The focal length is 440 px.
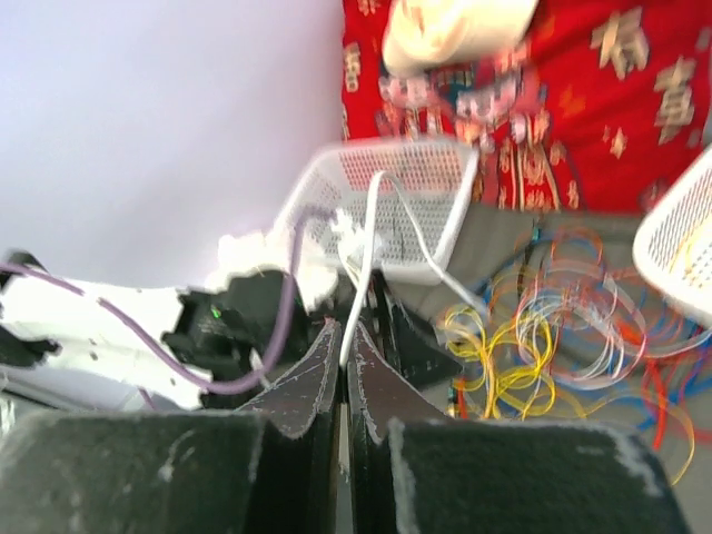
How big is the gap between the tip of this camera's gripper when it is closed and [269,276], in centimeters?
24.7

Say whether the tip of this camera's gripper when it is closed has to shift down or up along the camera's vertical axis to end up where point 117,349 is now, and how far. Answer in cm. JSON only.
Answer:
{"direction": "down", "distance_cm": 7.6}

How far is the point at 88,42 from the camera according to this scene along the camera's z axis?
62.2 cm

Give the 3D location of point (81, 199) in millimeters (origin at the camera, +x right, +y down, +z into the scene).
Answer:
(-441, -114, 695)

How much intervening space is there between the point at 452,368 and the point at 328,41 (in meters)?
0.725

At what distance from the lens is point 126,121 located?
0.694 m

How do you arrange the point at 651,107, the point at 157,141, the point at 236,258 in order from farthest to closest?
the point at 236,258 > the point at 157,141 > the point at 651,107

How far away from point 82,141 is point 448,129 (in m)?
0.572

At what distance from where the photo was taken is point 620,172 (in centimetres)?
58.6

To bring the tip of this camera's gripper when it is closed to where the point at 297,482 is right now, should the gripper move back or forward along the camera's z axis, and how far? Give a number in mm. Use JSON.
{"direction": "back", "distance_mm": 103}

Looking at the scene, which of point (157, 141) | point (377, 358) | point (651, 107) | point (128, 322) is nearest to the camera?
point (377, 358)

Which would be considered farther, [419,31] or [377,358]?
[419,31]

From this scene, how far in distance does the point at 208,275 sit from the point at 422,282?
17.92 inches

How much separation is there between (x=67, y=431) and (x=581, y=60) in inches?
26.34

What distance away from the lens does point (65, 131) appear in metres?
0.645

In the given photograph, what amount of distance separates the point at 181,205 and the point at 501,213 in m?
0.573

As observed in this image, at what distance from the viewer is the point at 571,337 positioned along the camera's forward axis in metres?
0.565

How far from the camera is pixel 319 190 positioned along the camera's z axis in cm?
88.6

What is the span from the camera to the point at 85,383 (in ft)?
2.679

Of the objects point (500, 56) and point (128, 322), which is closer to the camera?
point (128, 322)

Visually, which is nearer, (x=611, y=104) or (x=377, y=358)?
(x=377, y=358)

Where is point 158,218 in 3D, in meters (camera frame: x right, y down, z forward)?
(-0.358, -0.095, 0.788)

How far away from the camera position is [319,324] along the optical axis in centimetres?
42.1

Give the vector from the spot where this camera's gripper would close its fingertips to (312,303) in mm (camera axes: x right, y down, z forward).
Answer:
(-76, 39, 646)

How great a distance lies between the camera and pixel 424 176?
2.643 feet

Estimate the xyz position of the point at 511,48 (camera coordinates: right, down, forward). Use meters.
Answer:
(0.213, -0.304, 0.591)

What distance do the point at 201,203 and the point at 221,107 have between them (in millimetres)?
180
